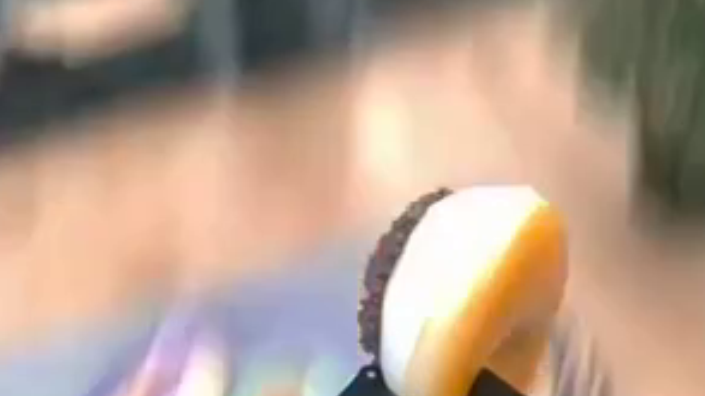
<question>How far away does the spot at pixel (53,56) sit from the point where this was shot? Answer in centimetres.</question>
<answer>From the lens, the spot at pixel (53,56) is about 64.6 centimetres away.</answer>
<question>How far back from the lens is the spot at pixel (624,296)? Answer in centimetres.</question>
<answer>The z-distance from the camera to the spot at pixel (624,296) is 43.6 centimetres.</answer>
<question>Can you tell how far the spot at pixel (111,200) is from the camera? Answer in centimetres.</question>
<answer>In camera coordinates, the spot at pixel (111,200) has a depth of 55.0 centimetres.</answer>
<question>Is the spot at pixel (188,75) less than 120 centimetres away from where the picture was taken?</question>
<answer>Yes.</answer>
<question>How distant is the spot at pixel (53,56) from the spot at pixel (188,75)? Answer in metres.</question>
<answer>Between the spot at pixel (188,75) and the spot at pixel (53,56), the distance is 0.120 metres.</answer>
